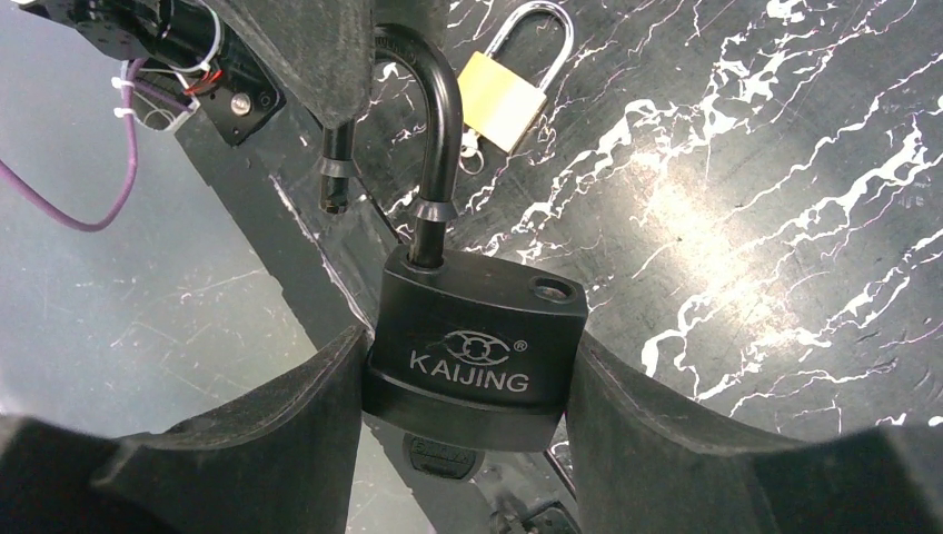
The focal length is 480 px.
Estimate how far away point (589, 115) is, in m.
0.359
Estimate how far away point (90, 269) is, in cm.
49.1
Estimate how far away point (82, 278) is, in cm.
49.5
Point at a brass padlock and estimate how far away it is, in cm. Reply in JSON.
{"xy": [502, 102], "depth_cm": 35.8}
